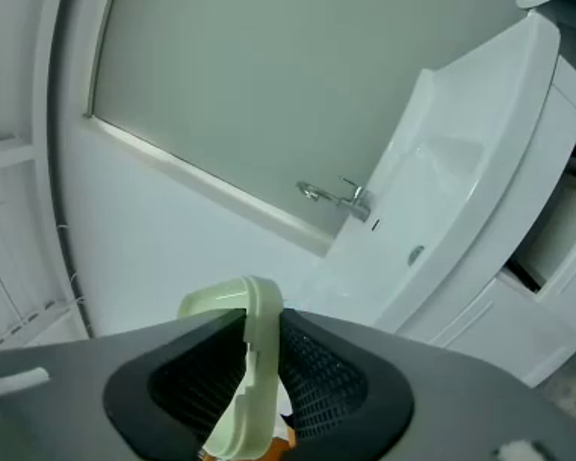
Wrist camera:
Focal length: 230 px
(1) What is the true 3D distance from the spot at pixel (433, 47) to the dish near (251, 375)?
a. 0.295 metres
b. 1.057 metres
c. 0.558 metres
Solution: b
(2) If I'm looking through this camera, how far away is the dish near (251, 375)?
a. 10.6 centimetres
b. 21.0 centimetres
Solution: a
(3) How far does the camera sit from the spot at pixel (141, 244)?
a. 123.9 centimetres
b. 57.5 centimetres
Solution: a
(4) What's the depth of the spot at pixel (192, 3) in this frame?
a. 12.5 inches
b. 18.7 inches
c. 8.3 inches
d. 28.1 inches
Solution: d
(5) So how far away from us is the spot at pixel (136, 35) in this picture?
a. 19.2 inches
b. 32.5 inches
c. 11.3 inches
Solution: b
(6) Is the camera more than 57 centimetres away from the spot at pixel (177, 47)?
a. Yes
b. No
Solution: a
